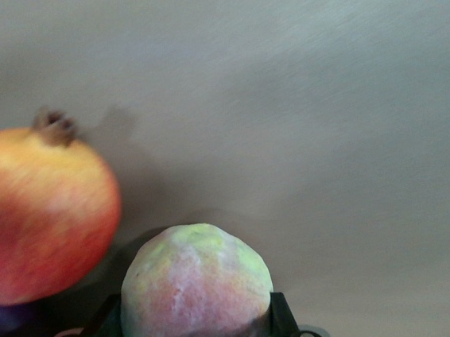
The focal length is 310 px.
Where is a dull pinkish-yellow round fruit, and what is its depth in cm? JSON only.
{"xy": [197, 286], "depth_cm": 12.6}
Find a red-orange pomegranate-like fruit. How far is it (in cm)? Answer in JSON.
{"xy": [40, 196], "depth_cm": 11.3}
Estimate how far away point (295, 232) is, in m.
0.186
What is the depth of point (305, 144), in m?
0.173
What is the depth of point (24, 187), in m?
0.111
